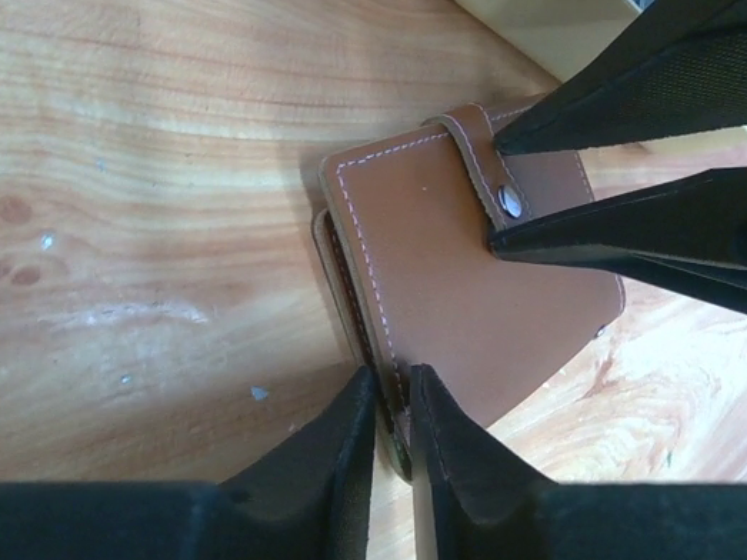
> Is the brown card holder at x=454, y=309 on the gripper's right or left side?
right
